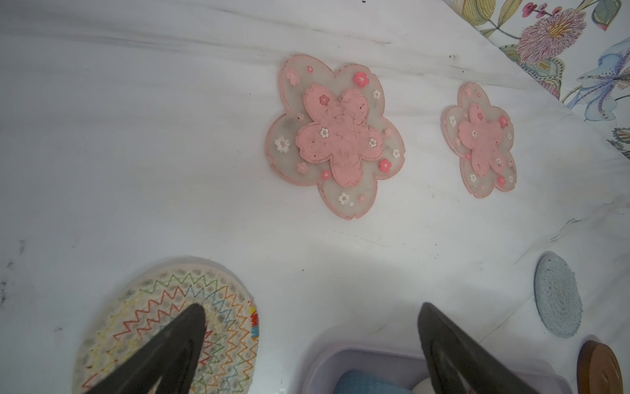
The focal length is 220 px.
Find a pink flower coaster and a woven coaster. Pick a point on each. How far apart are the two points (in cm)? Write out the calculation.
Pink flower coaster: at (333, 145), depth: about 21.7 cm
Woven coaster: at (145, 307), depth: about 14.6 cm
Difference across the image: about 17.3 cm
Depth difference = 21.7 - 14.6 = 7.1 cm
Distance = sqrt(difference across the image^2 + depth difference^2) = sqrt(17.3^2 + 7.1^2) = 18.7 cm
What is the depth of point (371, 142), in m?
0.236
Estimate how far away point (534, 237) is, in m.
0.324
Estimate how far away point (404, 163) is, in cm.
25.0
